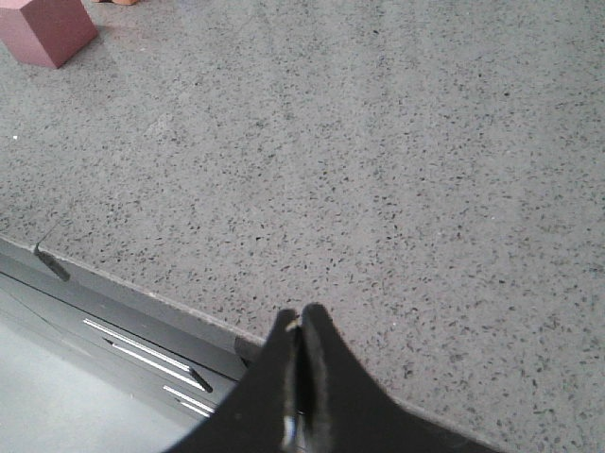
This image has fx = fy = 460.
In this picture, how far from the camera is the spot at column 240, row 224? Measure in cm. About 28.2 cm from the camera.
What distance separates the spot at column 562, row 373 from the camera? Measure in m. Looks like 0.199 m.
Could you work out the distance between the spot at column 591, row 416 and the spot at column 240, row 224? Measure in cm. It's about 19.5 cm.
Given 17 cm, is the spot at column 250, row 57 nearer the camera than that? No.
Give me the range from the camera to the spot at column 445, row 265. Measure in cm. It's 24.1 cm away.
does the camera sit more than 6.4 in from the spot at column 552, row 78 Yes.
